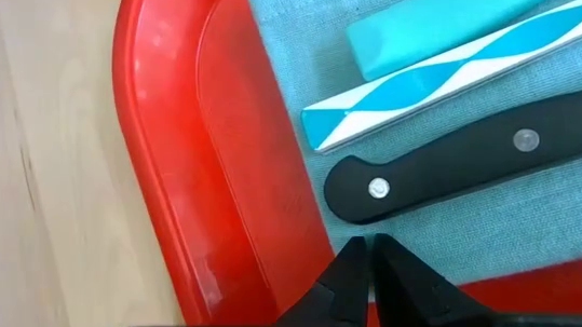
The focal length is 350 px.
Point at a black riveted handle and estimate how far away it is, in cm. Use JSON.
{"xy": [490, 146], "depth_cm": 9.9}
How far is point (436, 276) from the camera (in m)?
0.07
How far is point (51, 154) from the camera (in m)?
0.15
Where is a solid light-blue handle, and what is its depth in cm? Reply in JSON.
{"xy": [436, 21], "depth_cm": 10.4}
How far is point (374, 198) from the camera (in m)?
0.10
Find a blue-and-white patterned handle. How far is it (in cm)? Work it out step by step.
Location: (470, 69)
Edges: (478, 39), (493, 76)
Span in the image = sqrt((493 - 478)^2 + (76 - 39)^2) = 40 px
Physical span: about 1.1 cm
Depth = focal length * physical span / span in the image = 350 * 1.1 / 40 = 9.6 cm
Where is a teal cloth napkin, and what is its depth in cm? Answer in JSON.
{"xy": [503, 223], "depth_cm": 10.5}
